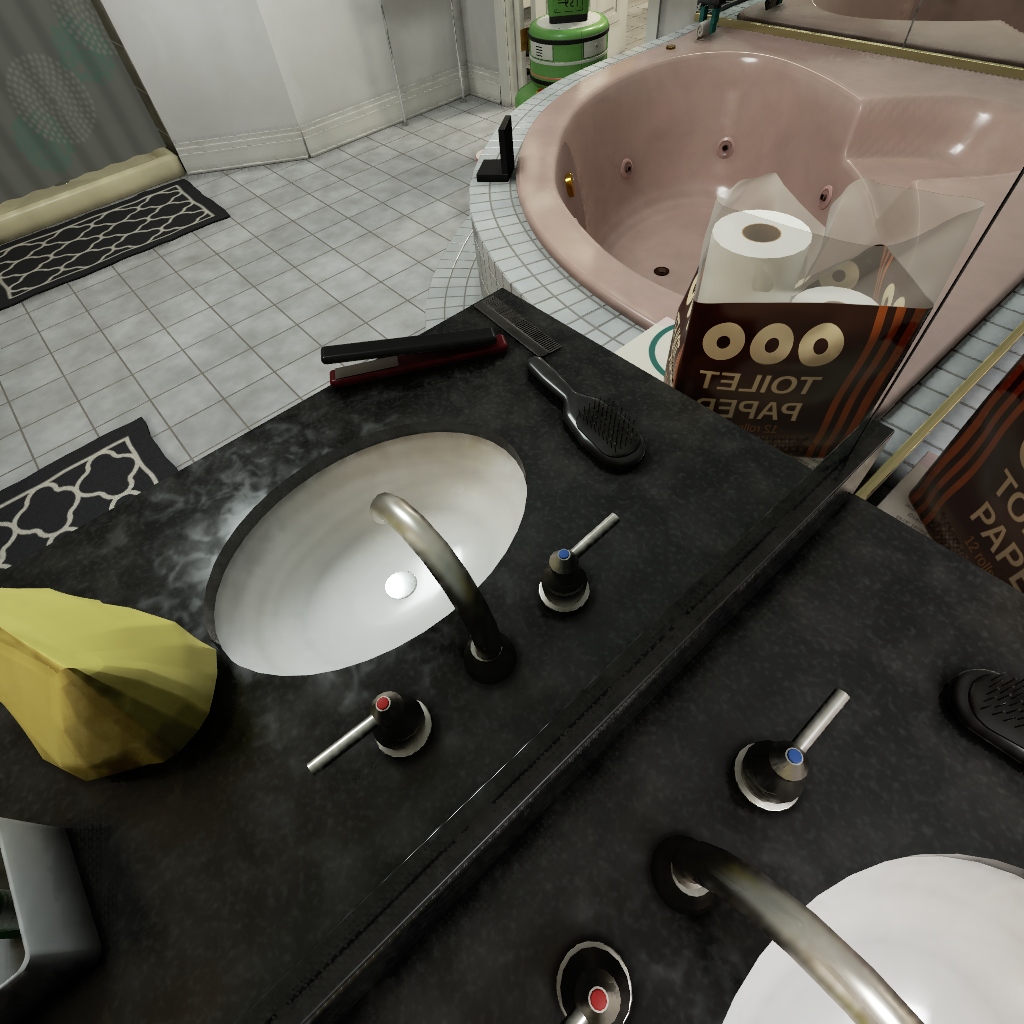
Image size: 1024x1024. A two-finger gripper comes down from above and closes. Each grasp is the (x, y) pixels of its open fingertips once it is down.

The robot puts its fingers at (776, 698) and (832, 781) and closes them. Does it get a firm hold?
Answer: Yes

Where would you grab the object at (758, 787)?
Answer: [[779, 720], [822, 779]]

